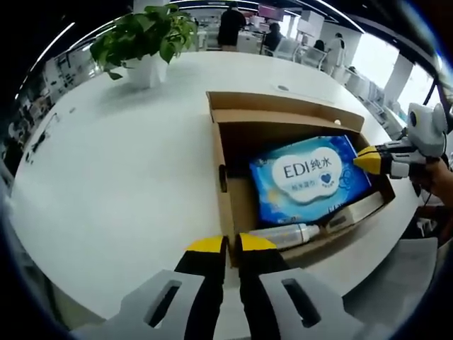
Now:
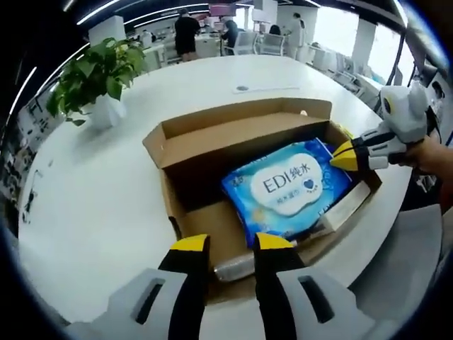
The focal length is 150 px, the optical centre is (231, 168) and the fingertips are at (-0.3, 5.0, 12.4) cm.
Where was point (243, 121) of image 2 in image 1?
[284, 113]
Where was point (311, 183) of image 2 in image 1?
[328, 178]
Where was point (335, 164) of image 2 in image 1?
[358, 164]
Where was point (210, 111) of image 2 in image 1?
[258, 96]
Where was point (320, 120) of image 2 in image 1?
[351, 129]
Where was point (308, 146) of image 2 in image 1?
[335, 141]
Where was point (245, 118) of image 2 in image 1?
[286, 112]
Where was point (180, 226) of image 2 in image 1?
[226, 177]
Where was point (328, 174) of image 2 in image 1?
[348, 173]
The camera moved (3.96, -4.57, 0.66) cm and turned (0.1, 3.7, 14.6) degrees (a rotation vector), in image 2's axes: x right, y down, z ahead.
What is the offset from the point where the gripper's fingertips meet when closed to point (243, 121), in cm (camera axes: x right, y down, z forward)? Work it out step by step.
In image 1: (284, 113)
Lens distortion: too large to triangulate
Estimated depth ≈ 30.4 cm
Right of the camera ≈ 2.4 cm
Down from the camera ≈ -10.0 cm
Offset = (right, down, depth) − fingertips = (2.4, -10.0, 30.4) − (-0.3, 5.0, 12.4) = (2.7, -15.0, 18.0) cm
Between the fingers? no
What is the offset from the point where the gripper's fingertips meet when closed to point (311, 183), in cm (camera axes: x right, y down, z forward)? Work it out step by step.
In image 1: (328, 178)
Lens distortion: too large to triangulate
Estimated depth ≈ 18.5 cm
Right of the camera ≈ 11.0 cm
Down from the camera ≈ 2.1 cm
Offset = (right, down, depth) − fingertips = (11.0, 2.1, 18.5) − (-0.3, 5.0, 12.4) = (11.3, -2.9, 6.1) cm
Between the fingers? no
